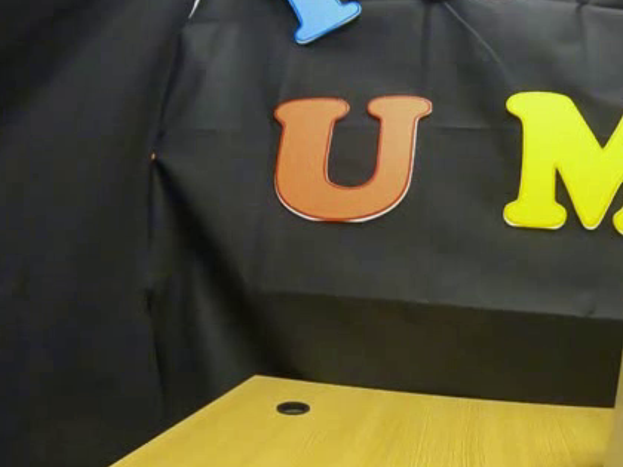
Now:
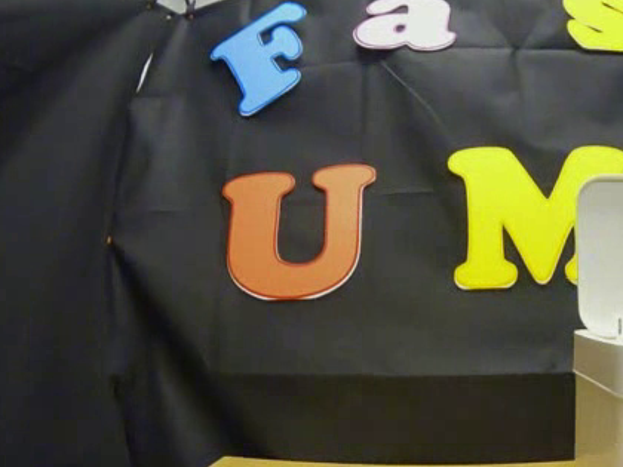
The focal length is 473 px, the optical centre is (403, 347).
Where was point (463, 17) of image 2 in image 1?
out of view
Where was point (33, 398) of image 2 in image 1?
[64, 313]
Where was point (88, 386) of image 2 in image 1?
[121, 303]
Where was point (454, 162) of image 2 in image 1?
[513, 103]
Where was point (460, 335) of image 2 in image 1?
[505, 271]
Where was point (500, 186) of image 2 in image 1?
[557, 130]
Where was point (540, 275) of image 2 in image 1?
[589, 220]
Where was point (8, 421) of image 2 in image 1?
[36, 337]
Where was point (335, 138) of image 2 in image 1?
[393, 70]
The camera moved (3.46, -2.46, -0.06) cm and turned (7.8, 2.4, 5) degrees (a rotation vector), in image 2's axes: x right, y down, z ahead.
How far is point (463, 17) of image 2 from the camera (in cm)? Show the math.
Match in image 1: out of view, so can't triangulate
Depth by eye ≈ 81.4 cm
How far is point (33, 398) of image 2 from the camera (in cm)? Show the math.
Match in image 1: (64, 313)
Lens distortion: too large to triangulate
Depth by eye ≈ 62.2 cm
